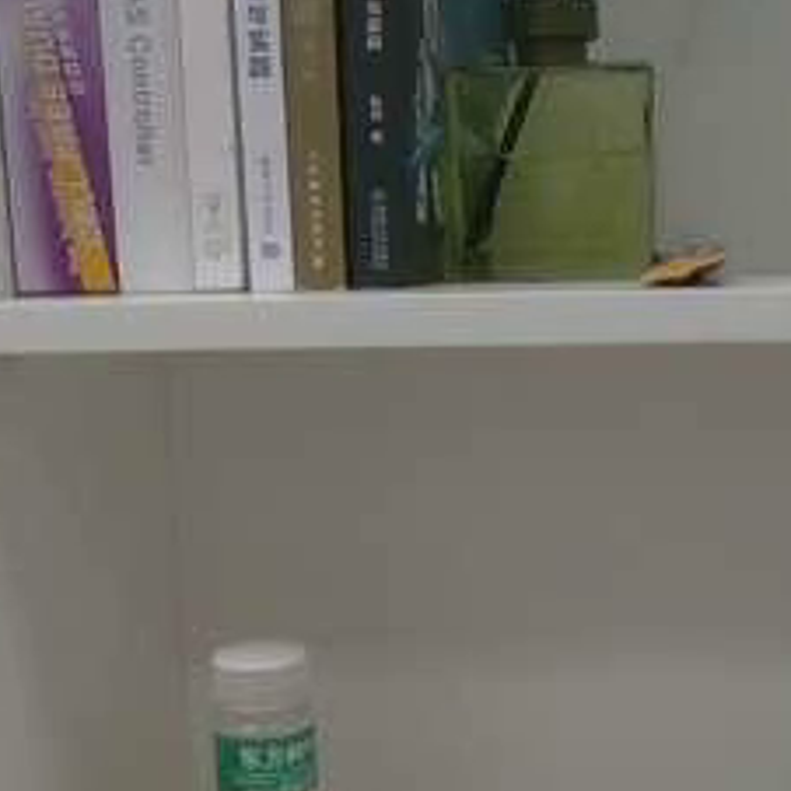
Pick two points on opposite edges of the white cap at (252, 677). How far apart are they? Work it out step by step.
Physical size ≈ 3.6 cm
Opposite edges: (215, 677), (309, 677)
Size in pixels = 309 − 215 = 94 px
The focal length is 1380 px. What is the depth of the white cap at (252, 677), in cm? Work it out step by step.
Depth = focal length × physical size / size in pixels = 1380 × 3.6 / 94 = 52.9 cm
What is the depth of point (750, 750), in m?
0.746
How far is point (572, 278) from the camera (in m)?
0.582
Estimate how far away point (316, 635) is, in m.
0.752
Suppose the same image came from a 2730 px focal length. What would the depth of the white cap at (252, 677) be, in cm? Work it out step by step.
Depth = focal length × physical size / size in pixels = 2730 × 3.6 / 94 = 104.6 cm
